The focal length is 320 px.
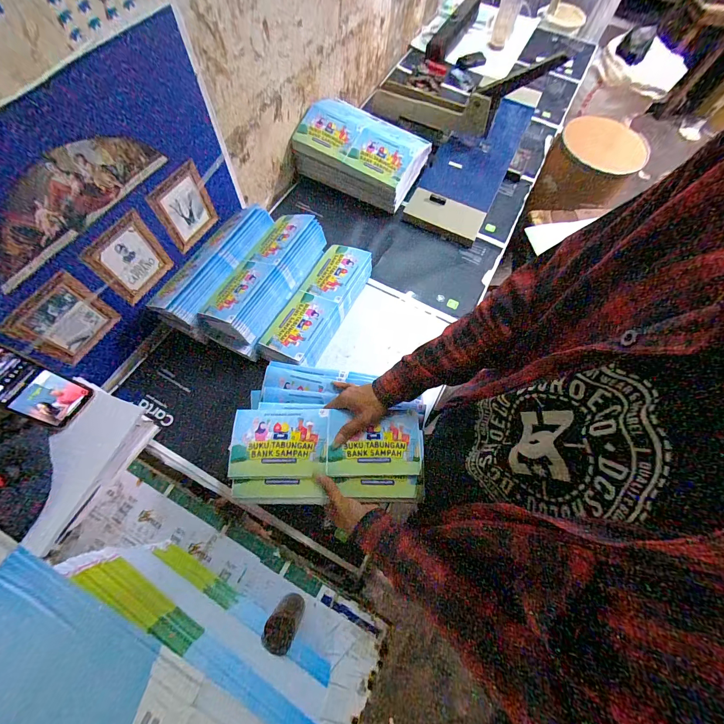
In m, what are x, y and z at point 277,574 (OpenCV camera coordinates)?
(-0.140, 0.350, 0.534)

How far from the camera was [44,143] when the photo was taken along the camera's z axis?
0.419 metres

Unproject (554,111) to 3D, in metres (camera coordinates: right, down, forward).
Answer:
(0.692, -0.898, 1.160)

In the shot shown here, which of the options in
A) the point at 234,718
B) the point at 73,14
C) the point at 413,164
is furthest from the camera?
the point at 413,164

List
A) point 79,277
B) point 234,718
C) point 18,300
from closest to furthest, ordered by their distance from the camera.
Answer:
point 234,718 → point 18,300 → point 79,277

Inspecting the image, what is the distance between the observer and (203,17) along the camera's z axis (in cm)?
52.1

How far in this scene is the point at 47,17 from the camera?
0.371 m

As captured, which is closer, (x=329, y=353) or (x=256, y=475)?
(x=256, y=475)

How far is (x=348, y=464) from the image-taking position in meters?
0.530

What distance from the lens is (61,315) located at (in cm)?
54.2

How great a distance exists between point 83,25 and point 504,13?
1.682 m

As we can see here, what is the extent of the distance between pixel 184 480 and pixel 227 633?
11.27 inches

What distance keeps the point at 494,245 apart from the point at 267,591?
36.57 inches

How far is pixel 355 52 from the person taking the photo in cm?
95.5

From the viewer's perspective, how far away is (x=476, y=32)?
4.313ft

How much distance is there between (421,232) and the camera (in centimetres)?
88.5

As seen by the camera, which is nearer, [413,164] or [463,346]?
[463,346]

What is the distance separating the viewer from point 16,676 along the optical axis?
28.2 cm

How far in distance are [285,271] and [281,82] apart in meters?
0.447

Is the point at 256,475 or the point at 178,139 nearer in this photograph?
the point at 256,475

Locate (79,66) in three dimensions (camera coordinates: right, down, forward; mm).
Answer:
(-361, -378, 414)

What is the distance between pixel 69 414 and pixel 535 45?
2120 mm

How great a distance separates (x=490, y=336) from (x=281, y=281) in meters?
0.449
